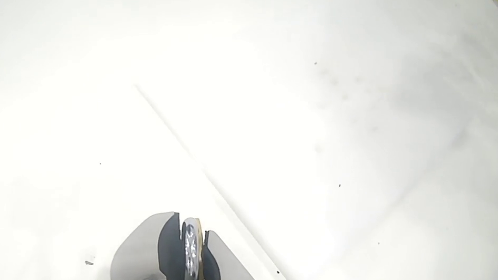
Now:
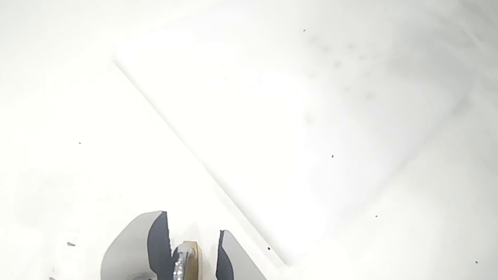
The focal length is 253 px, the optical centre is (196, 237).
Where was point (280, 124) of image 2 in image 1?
[291, 152]
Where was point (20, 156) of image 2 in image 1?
[43, 174]
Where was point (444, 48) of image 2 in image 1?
[445, 82]
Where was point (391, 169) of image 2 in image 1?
[392, 198]
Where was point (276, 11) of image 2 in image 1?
[289, 44]
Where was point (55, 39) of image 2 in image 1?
[79, 61]
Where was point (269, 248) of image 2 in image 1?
[278, 271]
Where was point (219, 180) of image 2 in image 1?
[232, 204]
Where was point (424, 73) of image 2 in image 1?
[425, 106]
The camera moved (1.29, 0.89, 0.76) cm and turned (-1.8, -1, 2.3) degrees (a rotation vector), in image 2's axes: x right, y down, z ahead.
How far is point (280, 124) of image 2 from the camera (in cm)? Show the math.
In image 1: (291, 152)
Lens distortion: small
With the camera's turn undone = (291, 152) rotated by (1.8, 1, -2.3) degrees = (293, 139)
Disparity in y = 139 - 124 = 15 px
Pixels from centre = 139 - 237 = -98 px
Depth = (focal length * move down - pixels from centre * move ahead) / disparity = (253 * 0.89 - (-98) * 0.76) / 15 = (225.17 - (-74.48)) / 15 = 299.65 / 15 = 20.0 cm
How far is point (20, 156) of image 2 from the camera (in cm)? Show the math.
In image 1: (43, 174)
Lens distortion: too large to triangulate
Depth ≈ 16.1 cm
